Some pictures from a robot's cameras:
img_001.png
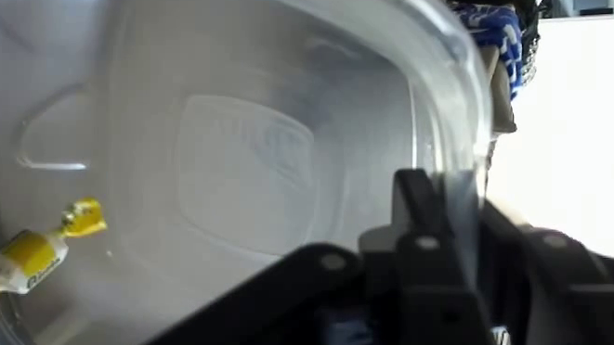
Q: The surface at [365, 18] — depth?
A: ~15.1 centimeters
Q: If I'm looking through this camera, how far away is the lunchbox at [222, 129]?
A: ~21.5 centimeters
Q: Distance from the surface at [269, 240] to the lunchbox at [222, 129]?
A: ~4.0 centimeters
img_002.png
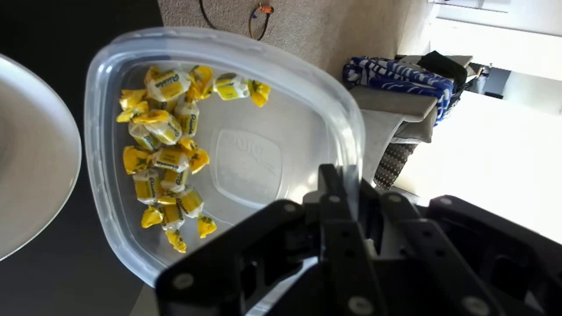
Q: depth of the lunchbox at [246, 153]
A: ~21.6 centimeters
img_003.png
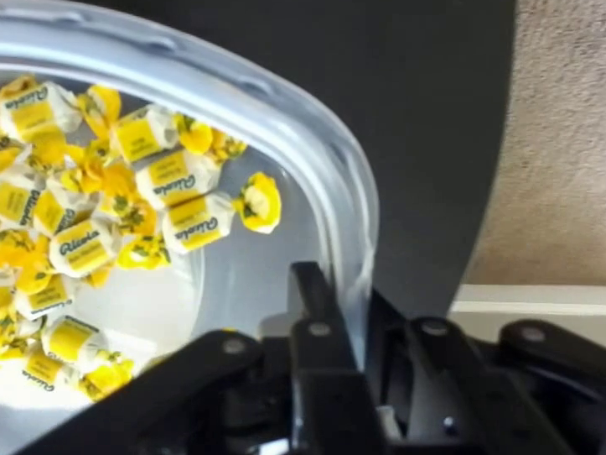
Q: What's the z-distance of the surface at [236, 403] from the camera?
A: ~11.6 centimeters
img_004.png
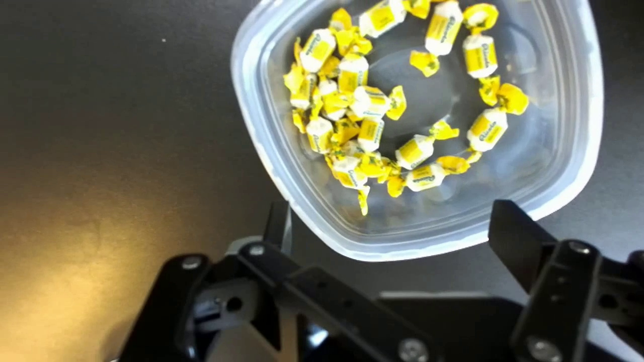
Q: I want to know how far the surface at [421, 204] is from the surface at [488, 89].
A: ~8.4 centimeters
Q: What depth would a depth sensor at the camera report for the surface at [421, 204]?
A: ~25.1 centimeters
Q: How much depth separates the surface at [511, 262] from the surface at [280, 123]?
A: ~7.6 centimeters
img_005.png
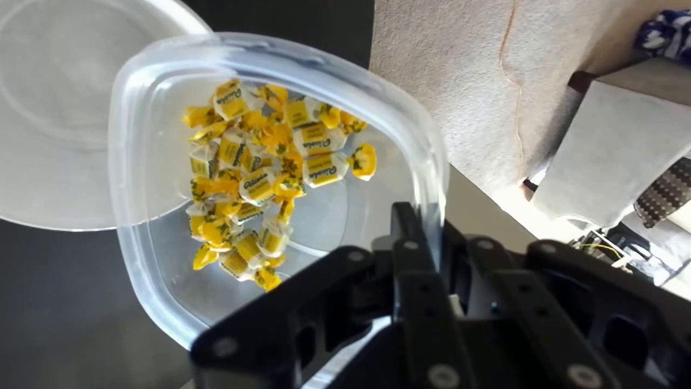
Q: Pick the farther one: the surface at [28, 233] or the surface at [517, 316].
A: the surface at [28, 233]
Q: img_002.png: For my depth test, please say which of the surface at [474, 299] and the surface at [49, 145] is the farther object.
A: the surface at [49, 145]
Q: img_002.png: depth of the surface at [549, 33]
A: ~361.0 centimeters
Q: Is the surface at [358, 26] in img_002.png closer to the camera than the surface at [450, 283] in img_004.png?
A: no
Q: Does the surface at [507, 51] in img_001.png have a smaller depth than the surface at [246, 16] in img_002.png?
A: no
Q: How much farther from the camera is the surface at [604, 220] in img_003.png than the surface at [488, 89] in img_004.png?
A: 102.1 centimeters
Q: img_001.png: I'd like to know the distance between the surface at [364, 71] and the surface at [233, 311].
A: ~10.1 centimeters
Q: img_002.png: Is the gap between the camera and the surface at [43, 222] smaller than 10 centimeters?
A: no
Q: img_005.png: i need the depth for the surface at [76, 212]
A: ~25.6 centimeters
